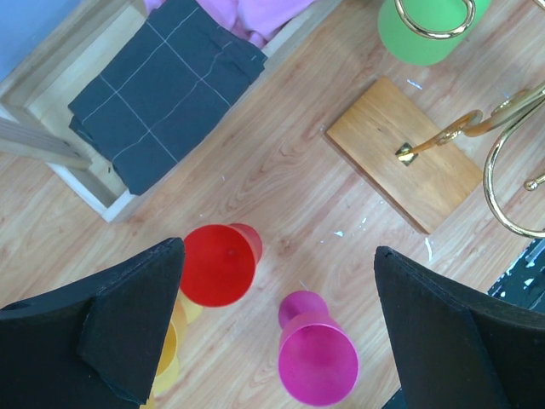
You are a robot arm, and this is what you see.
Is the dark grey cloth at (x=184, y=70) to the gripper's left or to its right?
left

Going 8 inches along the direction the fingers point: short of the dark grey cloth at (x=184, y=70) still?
yes

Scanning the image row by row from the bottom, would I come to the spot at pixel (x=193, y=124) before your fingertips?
no

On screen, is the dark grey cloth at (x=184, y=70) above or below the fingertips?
above

